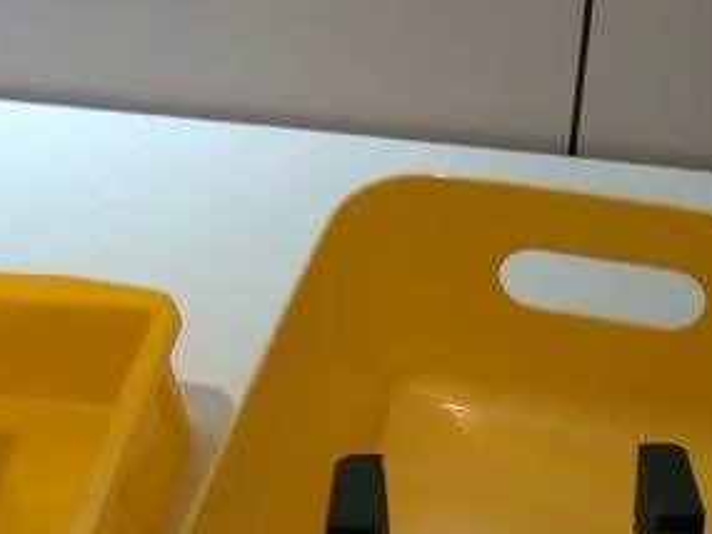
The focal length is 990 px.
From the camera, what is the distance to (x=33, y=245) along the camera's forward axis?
0.54m

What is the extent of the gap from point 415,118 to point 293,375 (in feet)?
0.89

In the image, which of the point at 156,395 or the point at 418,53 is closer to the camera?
the point at 156,395

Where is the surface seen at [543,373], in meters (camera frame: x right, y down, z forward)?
(0.082, 0.046, 0.424)

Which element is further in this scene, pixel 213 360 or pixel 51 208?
pixel 51 208

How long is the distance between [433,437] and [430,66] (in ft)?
0.71

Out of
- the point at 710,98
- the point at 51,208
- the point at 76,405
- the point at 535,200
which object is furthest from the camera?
the point at 51,208

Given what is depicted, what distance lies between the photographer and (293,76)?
0.57 meters

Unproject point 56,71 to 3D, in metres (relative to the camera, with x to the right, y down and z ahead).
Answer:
(-0.173, -0.113, 0.617)

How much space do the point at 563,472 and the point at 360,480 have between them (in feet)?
0.87

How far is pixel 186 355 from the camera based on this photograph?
0.48 meters

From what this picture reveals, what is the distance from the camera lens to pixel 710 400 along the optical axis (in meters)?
0.40

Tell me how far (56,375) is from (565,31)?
0.969 feet

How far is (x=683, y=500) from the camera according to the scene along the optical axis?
158 mm

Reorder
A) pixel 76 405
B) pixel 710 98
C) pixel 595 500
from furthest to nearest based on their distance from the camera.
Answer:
1. pixel 710 98
2. pixel 76 405
3. pixel 595 500

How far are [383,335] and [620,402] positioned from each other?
0.11m

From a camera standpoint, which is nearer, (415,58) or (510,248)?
(510,248)

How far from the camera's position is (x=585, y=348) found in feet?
1.34

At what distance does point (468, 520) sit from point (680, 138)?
0.25 meters

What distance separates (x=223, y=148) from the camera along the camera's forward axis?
58.6 centimetres

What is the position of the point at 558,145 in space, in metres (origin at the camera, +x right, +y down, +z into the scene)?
(0.114, -0.068, 0.556)

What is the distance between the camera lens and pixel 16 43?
2.001ft

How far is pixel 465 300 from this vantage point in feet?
1.34
